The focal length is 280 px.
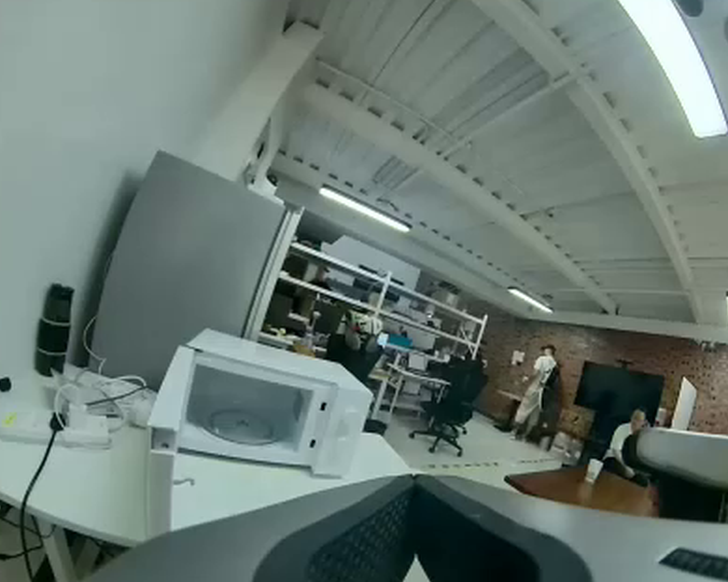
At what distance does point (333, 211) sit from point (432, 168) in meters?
2.01

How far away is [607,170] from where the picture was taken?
5.563 ft

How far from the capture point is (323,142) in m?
3.15

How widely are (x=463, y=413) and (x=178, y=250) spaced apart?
3.20 meters

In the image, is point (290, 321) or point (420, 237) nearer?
point (290, 321)

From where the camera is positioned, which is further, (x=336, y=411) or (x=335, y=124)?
(x=335, y=124)

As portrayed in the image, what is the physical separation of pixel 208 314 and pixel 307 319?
8.204 feet

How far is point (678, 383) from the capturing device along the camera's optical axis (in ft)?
7.89

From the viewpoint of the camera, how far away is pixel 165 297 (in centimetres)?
87.4

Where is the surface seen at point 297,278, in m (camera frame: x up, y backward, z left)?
(0.175, -3.989, 0.921)

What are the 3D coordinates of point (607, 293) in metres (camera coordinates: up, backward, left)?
(0.075, -3.561, -3.904)

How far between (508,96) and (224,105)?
1759 mm

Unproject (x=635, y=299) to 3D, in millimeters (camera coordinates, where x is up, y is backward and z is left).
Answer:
(11, -3218, -4219)

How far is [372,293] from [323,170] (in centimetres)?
180.4

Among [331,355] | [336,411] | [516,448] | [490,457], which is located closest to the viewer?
[336,411]

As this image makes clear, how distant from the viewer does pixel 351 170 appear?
3.55 metres

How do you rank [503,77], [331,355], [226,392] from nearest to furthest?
[226,392], [503,77], [331,355]

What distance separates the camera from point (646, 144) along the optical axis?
1.27 meters

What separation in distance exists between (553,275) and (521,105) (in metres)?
3.45

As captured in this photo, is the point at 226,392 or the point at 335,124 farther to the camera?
the point at 335,124

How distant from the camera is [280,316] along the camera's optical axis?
10.824ft

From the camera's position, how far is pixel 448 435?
3089 millimetres

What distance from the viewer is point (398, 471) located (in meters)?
0.79
